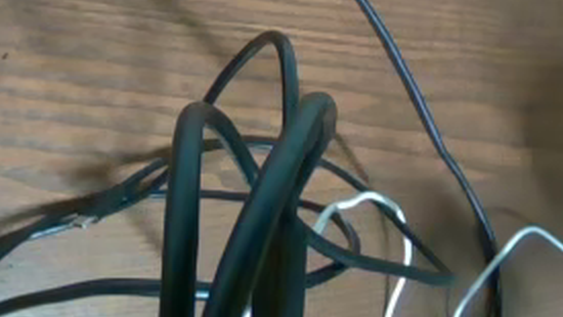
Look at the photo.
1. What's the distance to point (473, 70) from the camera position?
18.1 in.
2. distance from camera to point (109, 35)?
12.7 in.
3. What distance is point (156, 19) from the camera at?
13.3 in.
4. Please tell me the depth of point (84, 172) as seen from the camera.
12.5 in.
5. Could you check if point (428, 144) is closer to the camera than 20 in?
Yep.
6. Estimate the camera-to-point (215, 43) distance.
14.0 in.
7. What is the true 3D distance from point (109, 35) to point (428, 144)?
8.6 in.
